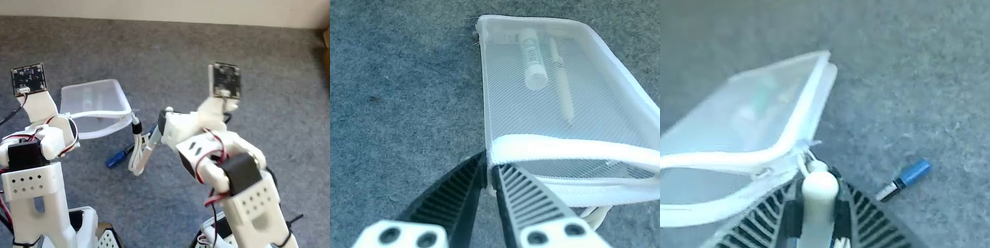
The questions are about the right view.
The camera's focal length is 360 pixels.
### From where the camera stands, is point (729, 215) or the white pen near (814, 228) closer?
The white pen near (814, 228), it seems.

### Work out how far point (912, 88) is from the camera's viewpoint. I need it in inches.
Looks like 12.9 in.

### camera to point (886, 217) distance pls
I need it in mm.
Estimated at 109 mm.

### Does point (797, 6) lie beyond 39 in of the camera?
No

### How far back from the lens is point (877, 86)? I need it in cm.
34.5 cm from the camera.

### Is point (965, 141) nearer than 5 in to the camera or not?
No

